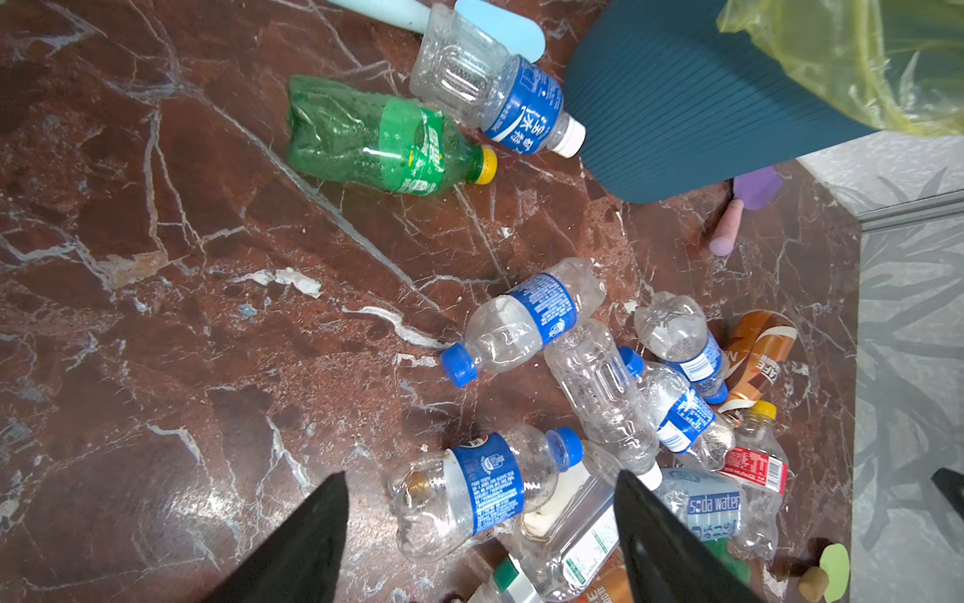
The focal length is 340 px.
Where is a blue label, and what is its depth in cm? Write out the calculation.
Location: (485, 490)
Endpoints: (467, 488), (520, 475)
Size in pixels = sqrt((520 - 467)**2 + (488 - 475)**2) = 55 px
True size ~ 4.0 cm
Distance from the camera = focal length * true size / size in pixels = 340 * 4.0 / 55 = 24.7 cm
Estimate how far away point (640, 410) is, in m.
0.298
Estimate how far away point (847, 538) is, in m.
0.547
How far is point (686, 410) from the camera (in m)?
0.351
